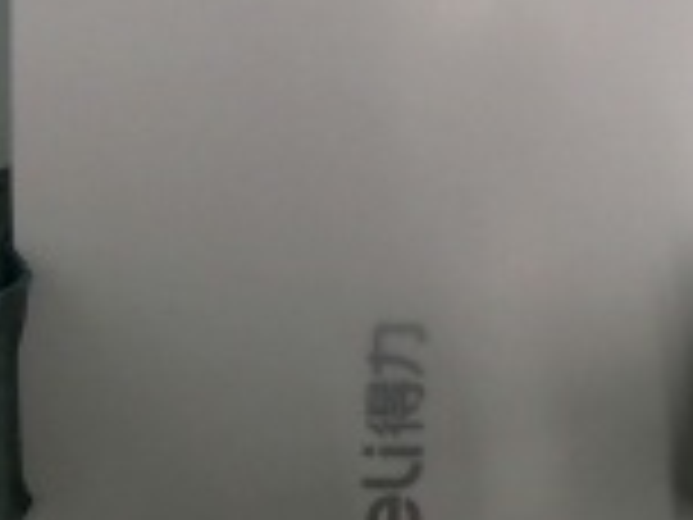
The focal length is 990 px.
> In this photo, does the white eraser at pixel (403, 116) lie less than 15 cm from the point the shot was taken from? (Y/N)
Y.
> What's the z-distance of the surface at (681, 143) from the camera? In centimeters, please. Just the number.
8.2
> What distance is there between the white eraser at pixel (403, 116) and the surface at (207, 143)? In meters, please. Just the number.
0.016
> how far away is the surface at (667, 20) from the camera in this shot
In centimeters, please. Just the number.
8.0
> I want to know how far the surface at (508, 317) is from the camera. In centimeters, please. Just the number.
8.3
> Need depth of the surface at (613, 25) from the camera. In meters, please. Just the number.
0.079
